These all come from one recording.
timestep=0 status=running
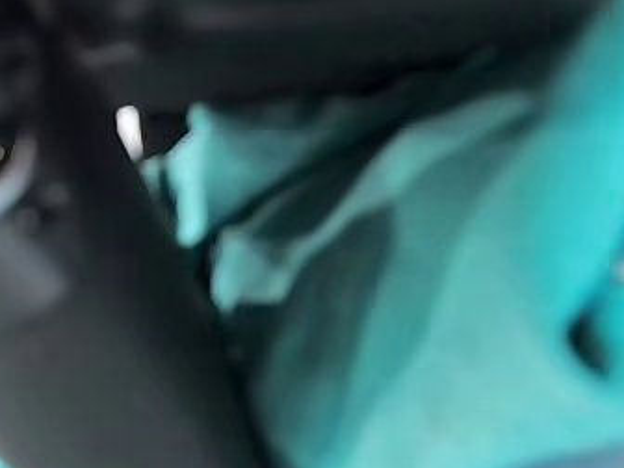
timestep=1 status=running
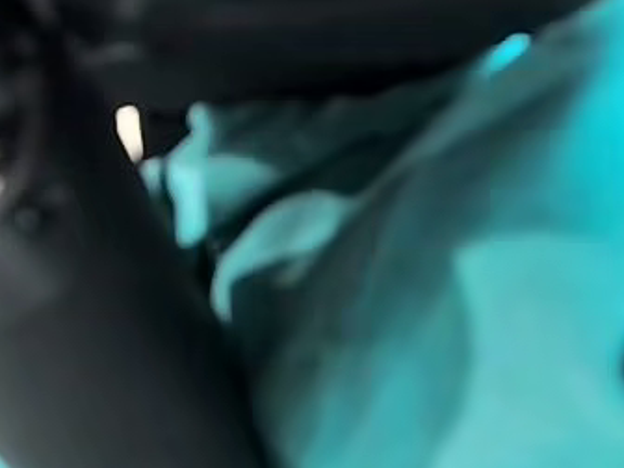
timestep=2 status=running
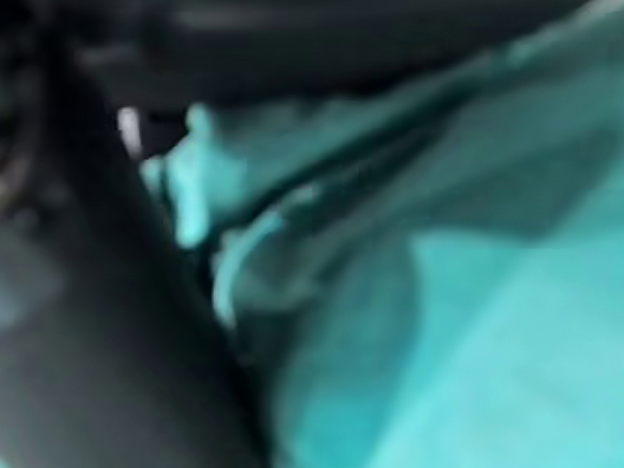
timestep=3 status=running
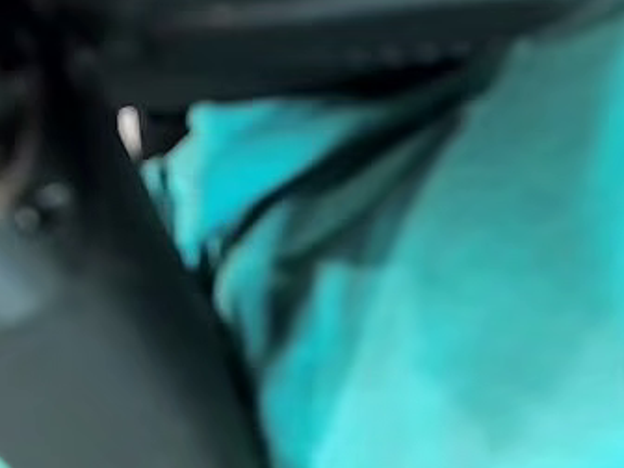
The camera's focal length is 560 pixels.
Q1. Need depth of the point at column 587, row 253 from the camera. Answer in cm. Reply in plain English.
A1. Estimated at 8.0 cm.

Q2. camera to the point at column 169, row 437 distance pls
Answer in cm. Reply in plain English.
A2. About 7.4 cm from the camera.

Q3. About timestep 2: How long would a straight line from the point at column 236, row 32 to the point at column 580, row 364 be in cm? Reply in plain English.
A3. Straight line: 6.2 cm.

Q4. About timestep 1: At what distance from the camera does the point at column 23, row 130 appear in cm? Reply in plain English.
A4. 6.1 cm or so.

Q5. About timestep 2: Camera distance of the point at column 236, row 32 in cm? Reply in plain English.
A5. The depth is 6.5 cm.

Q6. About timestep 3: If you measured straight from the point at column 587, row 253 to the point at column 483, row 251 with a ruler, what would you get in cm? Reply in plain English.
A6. About 1.3 cm, straight-line.

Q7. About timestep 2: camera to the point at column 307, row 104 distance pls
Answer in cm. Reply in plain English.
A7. Estimated at 9.5 cm.

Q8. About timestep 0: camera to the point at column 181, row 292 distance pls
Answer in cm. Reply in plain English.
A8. Around 7.1 cm.

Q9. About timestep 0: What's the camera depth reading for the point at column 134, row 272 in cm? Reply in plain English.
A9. Estimated at 6.4 cm.

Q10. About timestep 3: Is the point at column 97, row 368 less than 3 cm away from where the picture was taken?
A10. no

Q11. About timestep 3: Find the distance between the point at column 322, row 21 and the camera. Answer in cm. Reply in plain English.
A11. 6.2 cm, roughly.

